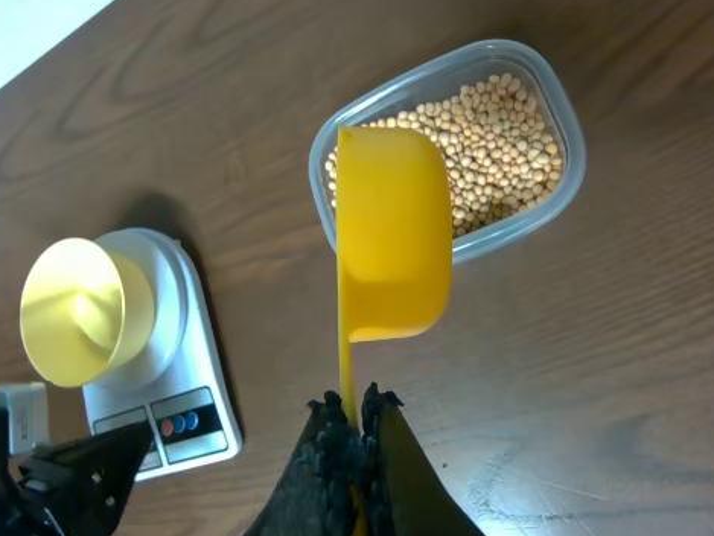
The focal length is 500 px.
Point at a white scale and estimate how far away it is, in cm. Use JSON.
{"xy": [165, 389], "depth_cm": 42.3}
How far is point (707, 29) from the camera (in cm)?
30.8
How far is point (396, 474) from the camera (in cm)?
6.6
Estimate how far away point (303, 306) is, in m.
0.402
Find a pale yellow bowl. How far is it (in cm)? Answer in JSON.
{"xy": [87, 297], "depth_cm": 44.1}
